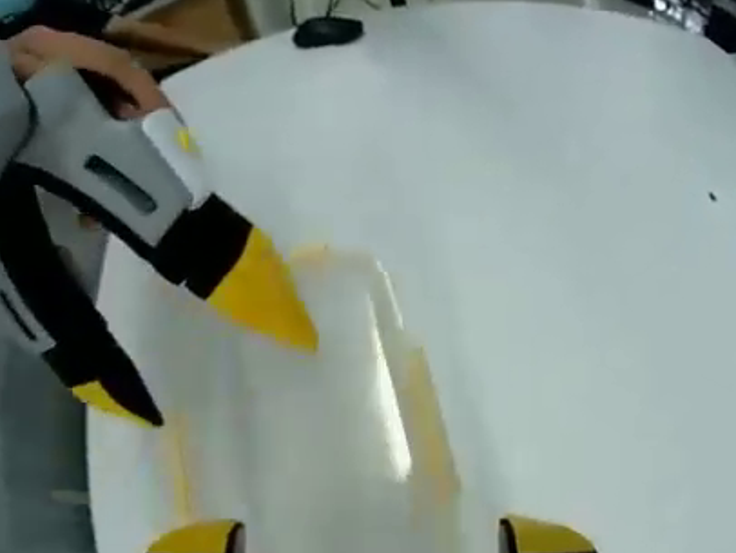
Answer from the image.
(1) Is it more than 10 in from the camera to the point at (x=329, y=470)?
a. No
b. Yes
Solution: a
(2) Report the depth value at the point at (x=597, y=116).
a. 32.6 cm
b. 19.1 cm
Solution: a
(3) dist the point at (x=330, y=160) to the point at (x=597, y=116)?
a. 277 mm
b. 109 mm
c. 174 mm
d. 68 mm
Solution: a
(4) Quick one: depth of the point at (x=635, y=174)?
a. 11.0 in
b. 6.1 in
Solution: a
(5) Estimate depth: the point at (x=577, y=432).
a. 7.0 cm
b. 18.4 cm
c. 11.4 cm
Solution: b
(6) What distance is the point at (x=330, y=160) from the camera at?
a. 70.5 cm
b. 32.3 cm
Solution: b
